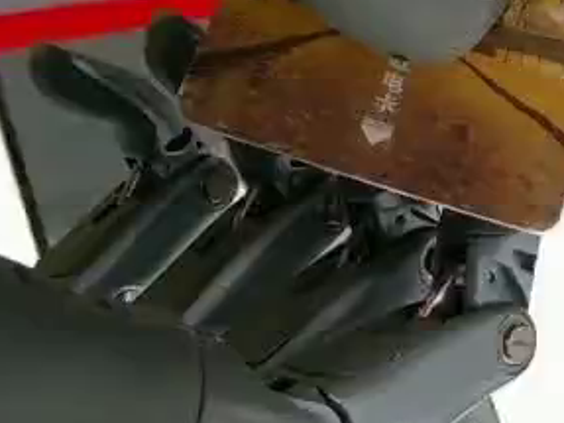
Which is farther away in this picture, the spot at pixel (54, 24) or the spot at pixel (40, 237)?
The spot at pixel (40, 237).
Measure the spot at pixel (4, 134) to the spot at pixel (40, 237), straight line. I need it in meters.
Roughly 0.38 m.
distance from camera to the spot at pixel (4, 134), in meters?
Roughly 3.20 m.
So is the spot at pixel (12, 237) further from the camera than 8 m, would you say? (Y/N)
N.
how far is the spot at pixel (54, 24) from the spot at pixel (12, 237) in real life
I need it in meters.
Roughly 2.15 m.
